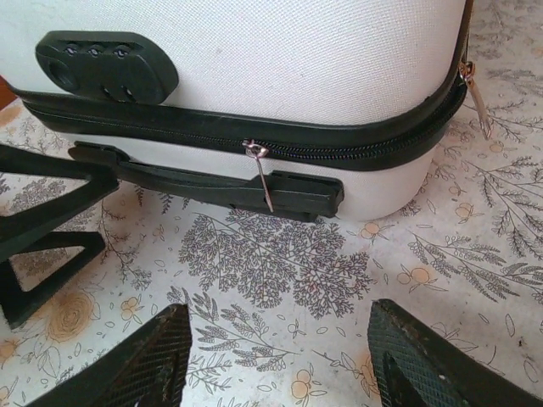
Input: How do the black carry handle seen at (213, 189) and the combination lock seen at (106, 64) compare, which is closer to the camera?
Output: the combination lock
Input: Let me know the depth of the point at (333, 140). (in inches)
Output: 6.1 in
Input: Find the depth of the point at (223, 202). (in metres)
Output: 0.226 m
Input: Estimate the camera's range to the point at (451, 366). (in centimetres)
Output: 5.7 cm
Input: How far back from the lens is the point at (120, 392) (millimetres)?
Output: 56 mm
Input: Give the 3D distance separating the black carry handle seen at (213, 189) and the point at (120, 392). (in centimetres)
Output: 16.9 cm
